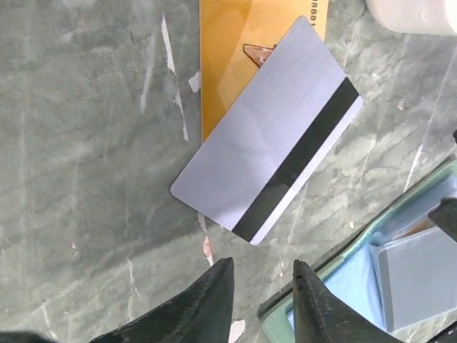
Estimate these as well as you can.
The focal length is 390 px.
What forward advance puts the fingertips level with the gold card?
~6.1 centimetres.
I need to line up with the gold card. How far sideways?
Left by 0.7 centimetres.
